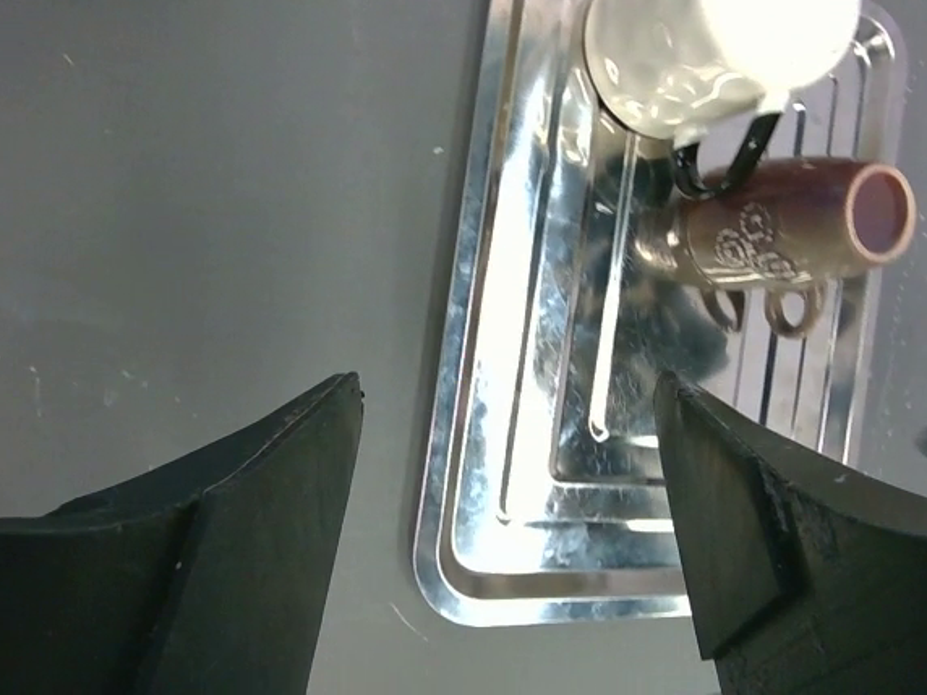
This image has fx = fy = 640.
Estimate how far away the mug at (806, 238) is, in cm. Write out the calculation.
True size ≈ 10.7 cm
Opposite edges: (695, 286), (913, 194)
Size in pixels = √((913 − 695)² + (286 − 194)²) = 237 px
Depth = focal length × true size / size in pixels = 640 × 10.7 / 237 = 28.9 cm
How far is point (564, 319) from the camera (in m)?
0.309
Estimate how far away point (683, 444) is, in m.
0.124
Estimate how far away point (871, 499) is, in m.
0.075
